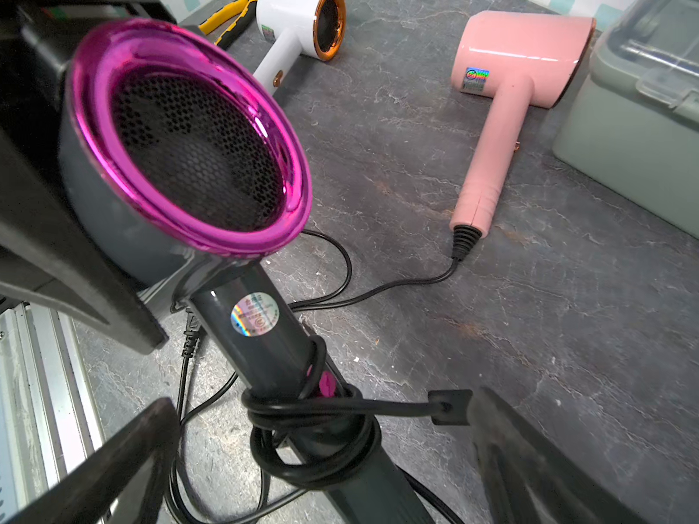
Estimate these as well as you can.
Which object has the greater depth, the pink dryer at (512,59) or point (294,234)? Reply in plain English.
I think the pink dryer at (512,59).

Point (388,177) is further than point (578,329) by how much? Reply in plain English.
Point (388,177) sits 2.7 inches further back.

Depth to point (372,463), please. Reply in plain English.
4.9 inches from the camera.

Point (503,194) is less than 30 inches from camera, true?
yes

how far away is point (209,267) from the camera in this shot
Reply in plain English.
Close to 3.4 inches.

